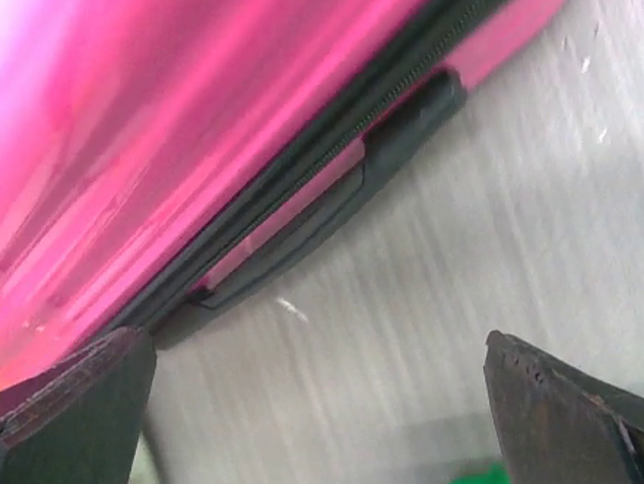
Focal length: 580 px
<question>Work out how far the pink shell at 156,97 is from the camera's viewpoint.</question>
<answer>Roughly 14 cm.</answer>
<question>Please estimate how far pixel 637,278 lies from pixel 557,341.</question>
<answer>Roughly 5 cm.</answer>
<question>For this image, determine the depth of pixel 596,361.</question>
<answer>Roughly 29 cm.</answer>
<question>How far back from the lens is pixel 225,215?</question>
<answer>Roughly 22 cm.</answer>
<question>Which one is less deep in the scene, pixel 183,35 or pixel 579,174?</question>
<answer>Pixel 183,35.</answer>
